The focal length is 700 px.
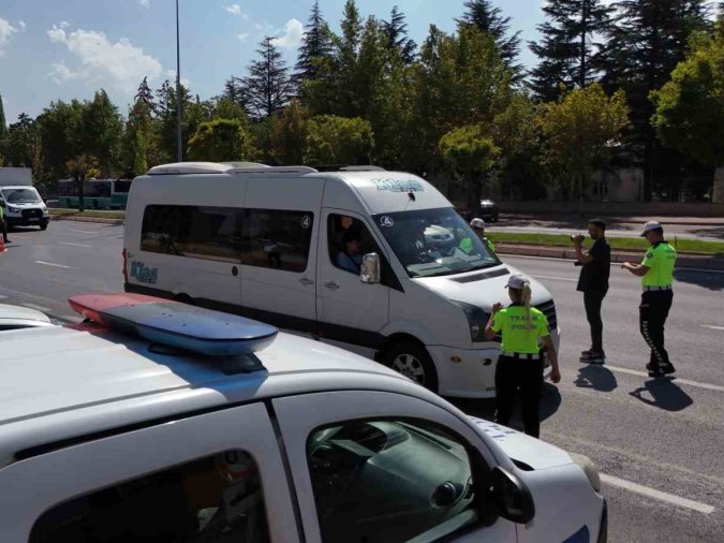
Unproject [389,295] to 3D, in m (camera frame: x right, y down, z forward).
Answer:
(0.28, 0.24, 7.02)

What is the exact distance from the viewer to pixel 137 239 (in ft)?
33.2

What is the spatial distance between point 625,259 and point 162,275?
45.3 feet

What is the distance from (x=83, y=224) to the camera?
36431 millimetres

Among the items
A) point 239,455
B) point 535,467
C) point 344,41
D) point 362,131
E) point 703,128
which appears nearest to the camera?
point 239,455

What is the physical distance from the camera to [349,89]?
4530 centimetres

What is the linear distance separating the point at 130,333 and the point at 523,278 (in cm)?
425

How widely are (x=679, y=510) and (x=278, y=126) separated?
136ft

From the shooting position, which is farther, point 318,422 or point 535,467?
point 535,467

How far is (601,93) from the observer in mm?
39399

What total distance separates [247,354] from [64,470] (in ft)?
2.10

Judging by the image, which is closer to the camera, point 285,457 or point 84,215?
point 285,457

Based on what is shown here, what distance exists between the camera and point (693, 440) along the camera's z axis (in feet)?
20.6

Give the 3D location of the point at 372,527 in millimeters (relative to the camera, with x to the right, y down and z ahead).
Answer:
(35, 851, 2317)

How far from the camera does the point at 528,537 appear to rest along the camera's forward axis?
2.57 metres

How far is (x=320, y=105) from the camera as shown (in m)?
47.9

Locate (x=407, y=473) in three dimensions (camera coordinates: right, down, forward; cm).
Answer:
(17, 76, 261)

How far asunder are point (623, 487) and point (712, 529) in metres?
0.70

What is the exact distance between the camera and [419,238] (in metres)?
7.48

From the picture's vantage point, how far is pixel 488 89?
41.1m

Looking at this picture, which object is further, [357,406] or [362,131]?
[362,131]

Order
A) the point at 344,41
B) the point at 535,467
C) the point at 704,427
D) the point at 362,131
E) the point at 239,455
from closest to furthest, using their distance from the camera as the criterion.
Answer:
the point at 239,455
the point at 535,467
the point at 704,427
the point at 362,131
the point at 344,41

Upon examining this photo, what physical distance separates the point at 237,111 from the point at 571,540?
49558 millimetres
